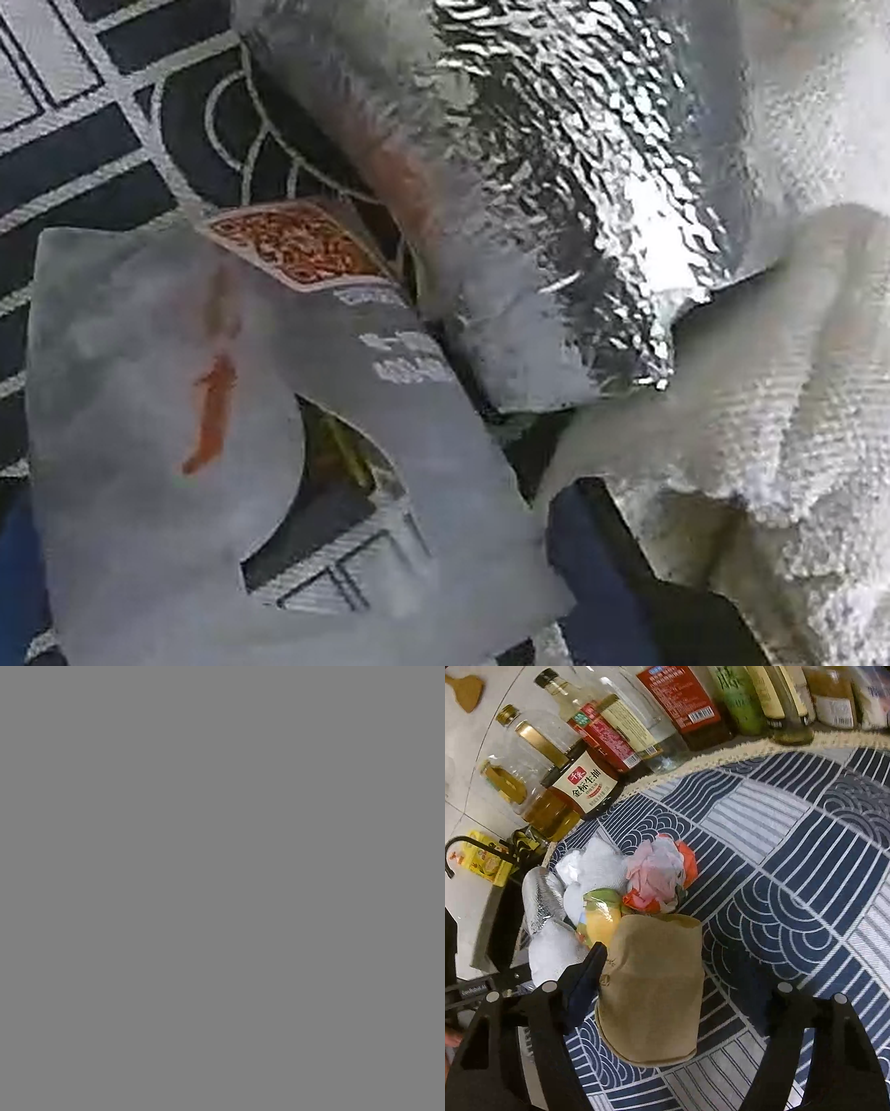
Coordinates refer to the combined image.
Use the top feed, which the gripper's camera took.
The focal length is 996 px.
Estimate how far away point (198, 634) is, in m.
0.101
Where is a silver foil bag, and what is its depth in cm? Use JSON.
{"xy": [493, 45], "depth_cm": 11.1}
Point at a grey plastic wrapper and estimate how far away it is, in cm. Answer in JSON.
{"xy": [172, 461], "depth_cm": 11.0}
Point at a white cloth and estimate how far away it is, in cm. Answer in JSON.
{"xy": [829, 333], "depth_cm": 10.8}
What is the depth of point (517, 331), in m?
0.116
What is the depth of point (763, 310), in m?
0.113
